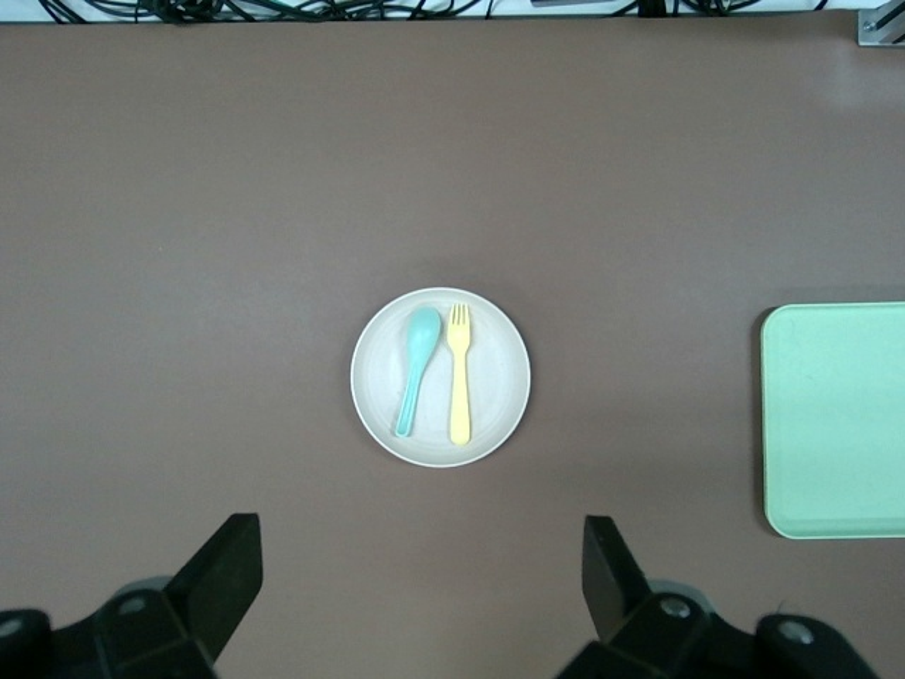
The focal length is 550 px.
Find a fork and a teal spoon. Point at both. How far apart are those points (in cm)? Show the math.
Fork: pixel (460, 318), depth ~ 61.5 cm
Teal spoon: pixel (426, 324), depth ~ 60.8 cm
Offset in the image plane ~ 3.8 cm
Depth offset = 61.5 - 60.8 = 0.7 cm
Total distance = sqrt(offset in the image plane**2 + depth offset**2) = sqrt(3.8**2 + 0.7**2) = 3.9 cm
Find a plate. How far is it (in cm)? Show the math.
Location: (498, 354)
Opposite edges: (440, 287), (440, 467)
Size in pixels = 467 - 287 = 180 px
Physical size ~ 20.1 cm
Distance from the camera = focal length * physical size / size in pixels = 550 * 20.1 / 180 = 61.4 cm
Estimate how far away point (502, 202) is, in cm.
62.3
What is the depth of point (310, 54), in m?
0.623
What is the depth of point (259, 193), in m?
0.625
